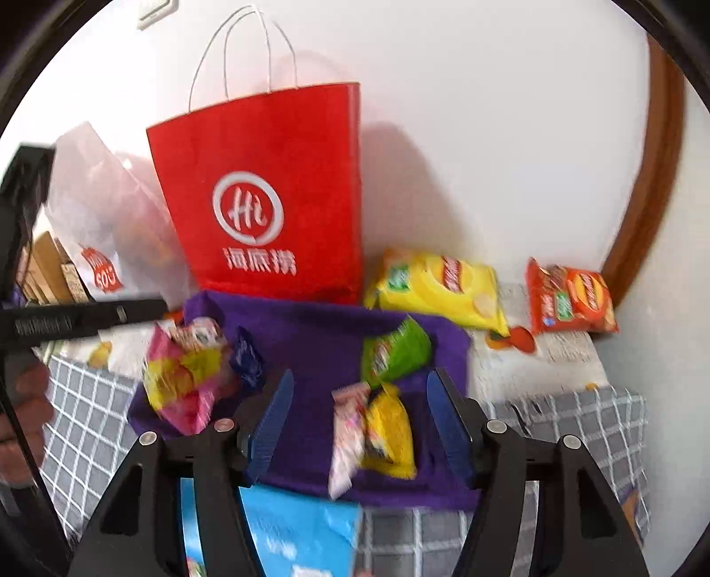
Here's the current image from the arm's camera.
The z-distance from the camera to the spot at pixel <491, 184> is 0.321 m.
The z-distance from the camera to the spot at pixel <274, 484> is 0.168 m.
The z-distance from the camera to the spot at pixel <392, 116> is 0.279 m.
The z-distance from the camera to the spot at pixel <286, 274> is 0.304 m.
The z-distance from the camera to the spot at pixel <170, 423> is 0.203 m.
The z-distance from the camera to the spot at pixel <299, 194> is 0.234 m.
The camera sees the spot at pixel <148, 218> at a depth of 0.278 m.
